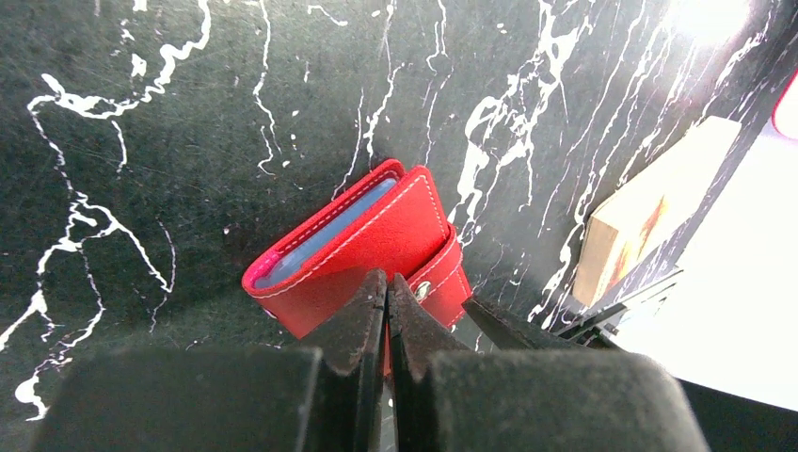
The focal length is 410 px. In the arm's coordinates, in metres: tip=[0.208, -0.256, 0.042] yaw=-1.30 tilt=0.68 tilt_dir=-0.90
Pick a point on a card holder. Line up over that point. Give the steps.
Card holder: pixel (397, 239)
Spot straight below the gripper: (371, 265)
Offset right in the picture ≈ 0.013 m
Offset up in the picture ≈ 0.007 m
Picture right, in the arm's axes = (cos(yaw), sin(yaw)) = (cos(-1.30), sin(-1.30)) = (0.267, -0.964)
Picture up, in the arm's axes = (-sin(yaw), cos(yaw)) = (0.964, 0.267)
Move = offset right × picture right + offset up × picture up = 0.013 × (0.267, -0.964) + 0.007 × (0.964, 0.267) = (0.010, -0.011) m
New position = tip + move = (0.208, -0.256) + (0.010, -0.011) = (0.218, -0.267) m
Length of the move = √(0.010² + (-0.011)²) = 0.015 m
Lined up already (within 0.02 m)? 0.015 < 0.02, so yes
